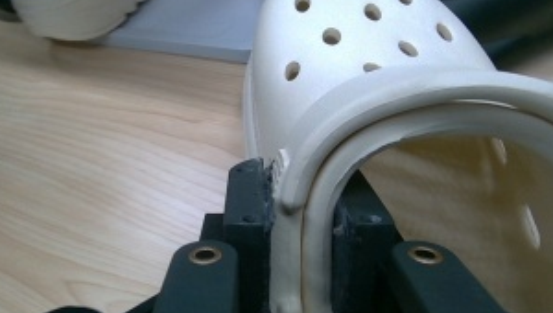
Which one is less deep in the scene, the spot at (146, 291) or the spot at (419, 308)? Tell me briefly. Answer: The spot at (419, 308) is nearer.
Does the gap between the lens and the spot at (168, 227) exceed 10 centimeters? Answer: Yes.
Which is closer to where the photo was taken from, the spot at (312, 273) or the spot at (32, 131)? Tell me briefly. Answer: The spot at (312, 273) is closer to the camera.
